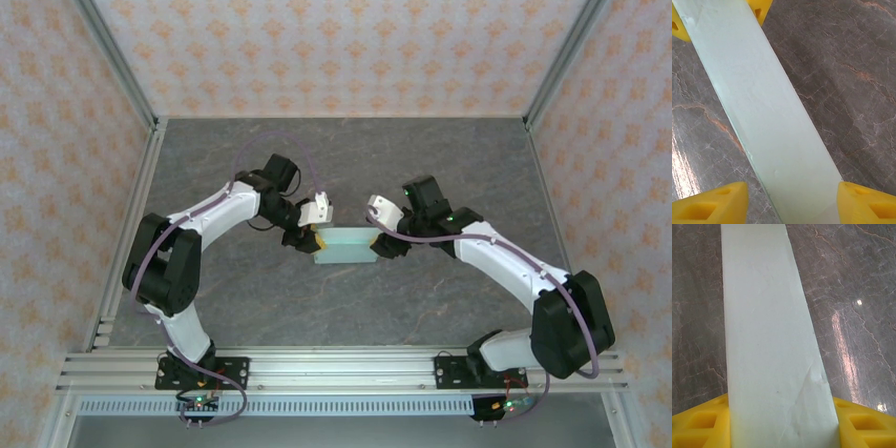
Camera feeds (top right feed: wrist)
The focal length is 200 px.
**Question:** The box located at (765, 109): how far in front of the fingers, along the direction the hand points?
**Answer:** 0.026 m

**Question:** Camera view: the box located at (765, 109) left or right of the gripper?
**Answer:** left

